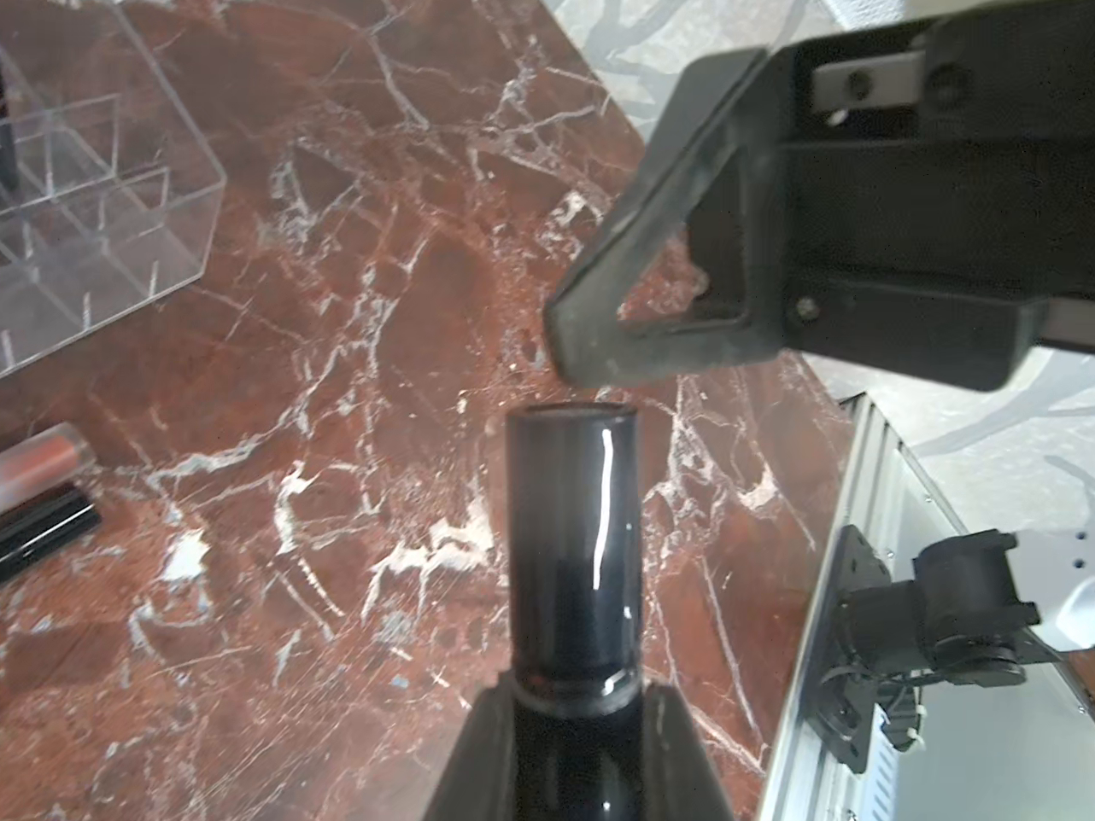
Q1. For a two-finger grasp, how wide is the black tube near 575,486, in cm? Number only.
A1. 1.8

